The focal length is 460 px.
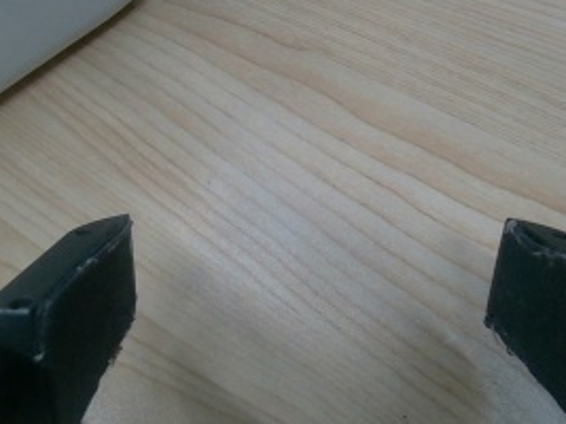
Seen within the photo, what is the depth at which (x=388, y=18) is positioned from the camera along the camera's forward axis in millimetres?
186

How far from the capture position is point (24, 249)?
12.9 cm

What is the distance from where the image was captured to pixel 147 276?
0.405ft

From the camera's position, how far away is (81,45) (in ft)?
0.594

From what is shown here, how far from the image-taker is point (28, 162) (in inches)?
5.80

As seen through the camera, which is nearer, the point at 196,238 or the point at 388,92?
the point at 196,238

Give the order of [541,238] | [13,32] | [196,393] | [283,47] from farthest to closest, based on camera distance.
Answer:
[283,47]
[13,32]
[196,393]
[541,238]

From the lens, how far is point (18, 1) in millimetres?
148

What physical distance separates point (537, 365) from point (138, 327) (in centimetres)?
8.8

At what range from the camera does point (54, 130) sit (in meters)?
0.155

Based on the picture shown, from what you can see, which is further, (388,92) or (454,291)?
(388,92)

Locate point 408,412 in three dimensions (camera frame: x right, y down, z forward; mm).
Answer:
(28, 45, 103)

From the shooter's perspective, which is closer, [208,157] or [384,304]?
[384,304]

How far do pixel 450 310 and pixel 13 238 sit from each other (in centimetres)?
12.3

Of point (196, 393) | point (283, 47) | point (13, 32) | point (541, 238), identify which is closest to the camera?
point (541, 238)

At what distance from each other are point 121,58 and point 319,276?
11.8cm

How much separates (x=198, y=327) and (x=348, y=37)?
12.5 centimetres

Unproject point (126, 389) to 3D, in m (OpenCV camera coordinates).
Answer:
(-0.037, 0.042, 0.106)

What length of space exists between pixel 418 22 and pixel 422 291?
0.116 m

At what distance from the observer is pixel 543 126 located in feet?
0.498

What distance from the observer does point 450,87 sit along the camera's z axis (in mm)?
163

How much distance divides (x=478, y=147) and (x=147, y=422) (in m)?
0.123

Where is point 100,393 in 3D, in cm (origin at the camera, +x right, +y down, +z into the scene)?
(-4.3, 4.3, 10.6)
